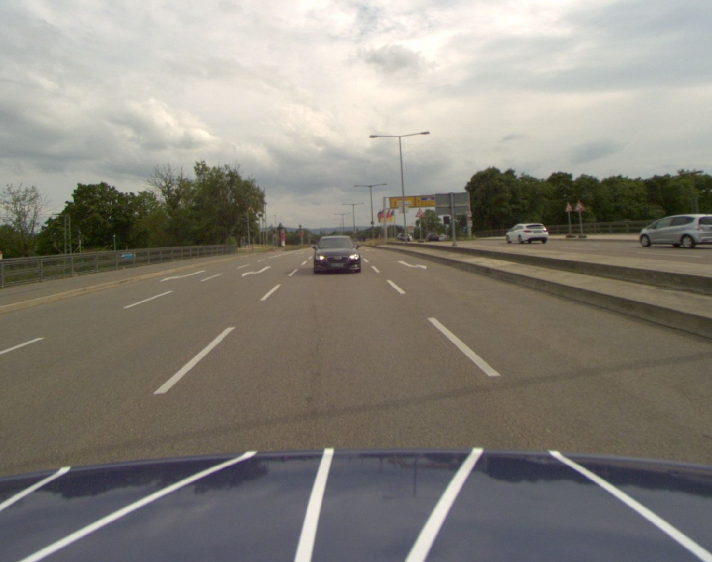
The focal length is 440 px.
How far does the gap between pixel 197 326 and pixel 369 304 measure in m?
3.94

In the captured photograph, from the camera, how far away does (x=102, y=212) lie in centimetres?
7017

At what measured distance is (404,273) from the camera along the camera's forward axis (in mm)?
17105

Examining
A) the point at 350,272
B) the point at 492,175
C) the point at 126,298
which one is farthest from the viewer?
the point at 492,175

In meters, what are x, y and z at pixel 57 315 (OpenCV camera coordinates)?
(-7.41, 0.83, 10.59)

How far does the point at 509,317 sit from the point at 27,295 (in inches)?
563

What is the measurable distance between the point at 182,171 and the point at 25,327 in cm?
4146

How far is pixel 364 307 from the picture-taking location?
9992 mm

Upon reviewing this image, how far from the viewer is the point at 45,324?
370 inches

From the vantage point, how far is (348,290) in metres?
12.8

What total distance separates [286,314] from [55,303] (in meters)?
8.05

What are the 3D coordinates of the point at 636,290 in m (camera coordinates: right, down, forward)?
(5.52, 0.14, 9.16)

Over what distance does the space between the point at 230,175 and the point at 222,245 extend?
7956mm

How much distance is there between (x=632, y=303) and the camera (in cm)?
809

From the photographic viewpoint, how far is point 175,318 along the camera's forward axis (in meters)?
9.32

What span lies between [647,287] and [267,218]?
1864 inches

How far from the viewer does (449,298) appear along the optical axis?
1070 centimetres

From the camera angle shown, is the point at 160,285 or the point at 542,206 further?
the point at 542,206

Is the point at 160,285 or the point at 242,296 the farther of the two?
the point at 160,285

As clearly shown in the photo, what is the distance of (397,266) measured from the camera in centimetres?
2054

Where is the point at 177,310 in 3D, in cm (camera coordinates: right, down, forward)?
(-420, 67, 1019)

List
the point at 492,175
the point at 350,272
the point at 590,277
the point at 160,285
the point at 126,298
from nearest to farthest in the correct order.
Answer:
1. the point at 590,277
2. the point at 126,298
3. the point at 160,285
4. the point at 350,272
5. the point at 492,175

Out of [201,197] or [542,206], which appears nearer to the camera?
[201,197]
